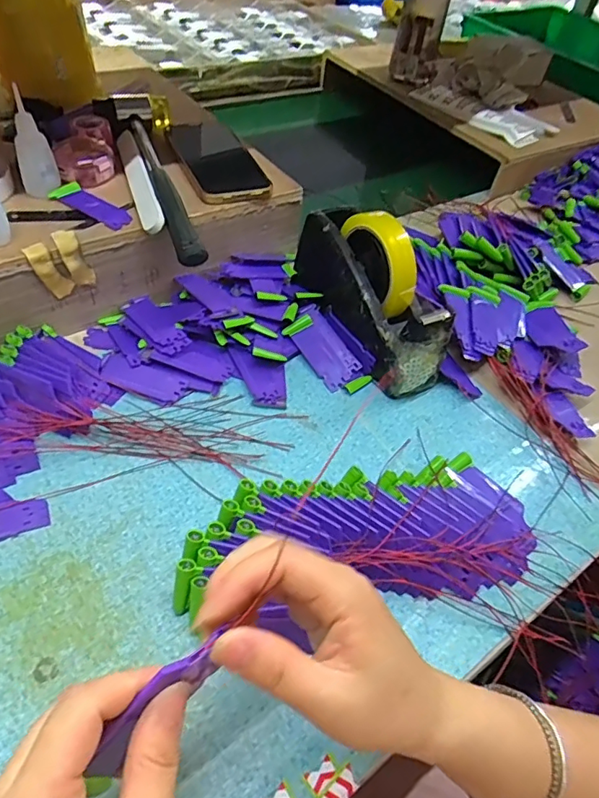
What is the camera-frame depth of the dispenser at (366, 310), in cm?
49.0
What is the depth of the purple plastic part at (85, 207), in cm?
46.8
